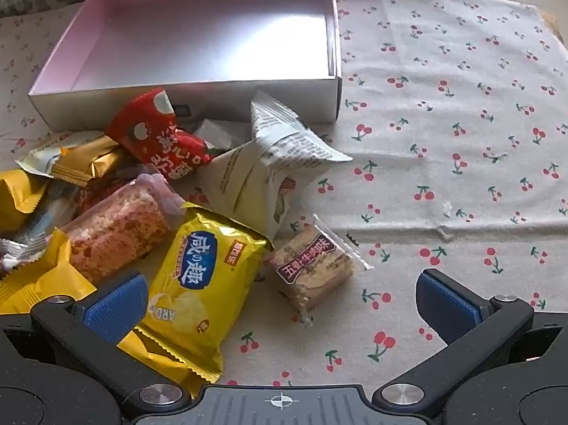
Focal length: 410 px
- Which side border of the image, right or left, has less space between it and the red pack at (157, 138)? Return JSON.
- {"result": "left"}
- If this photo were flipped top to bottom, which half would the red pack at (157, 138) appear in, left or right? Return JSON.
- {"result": "left"}
